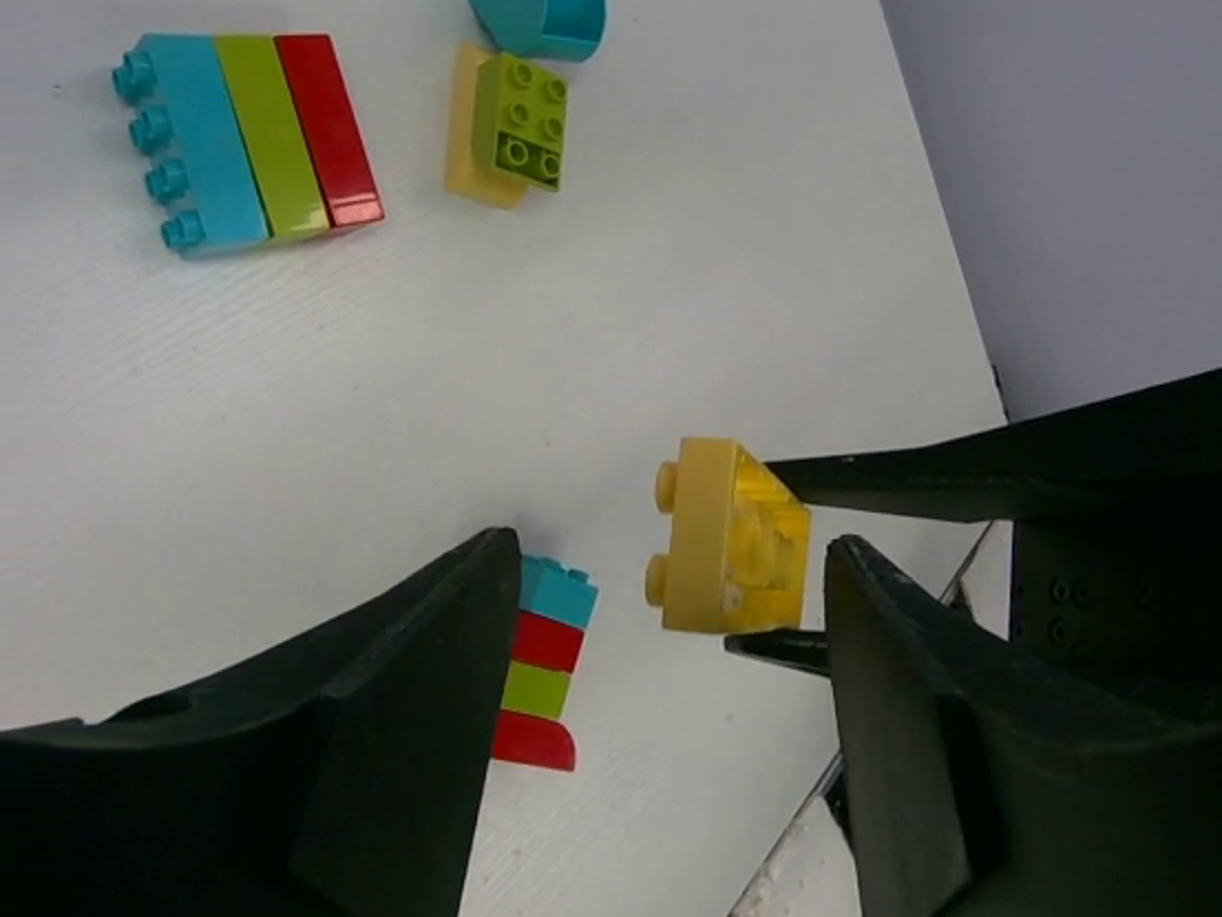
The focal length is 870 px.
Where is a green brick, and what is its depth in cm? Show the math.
Pixel: (518, 129)
Endpoints: (514, 178), (525, 59)
Span in pixels = √((525 − 514)² + (178 − 59)²) = 120 px
Physical span ≈ 4.7 cm
Depth = focal length × physical span ÷ span in pixels = 870 × 4.7 ÷ 120 = 34.1 cm
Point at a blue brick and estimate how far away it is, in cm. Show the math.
Pixel: (184, 127)
Endpoints: (155, 34), (219, 250)
Span in pixels = √((219 − 155)² + (250 − 34)²) = 225 px
Physical span ≈ 6.4 cm
Depth = focal length × physical span ÷ span in pixels = 870 × 6.4 ÷ 225 = 24.7 cm
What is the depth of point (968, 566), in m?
0.668
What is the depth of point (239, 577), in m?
0.300
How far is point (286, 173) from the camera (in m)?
0.280
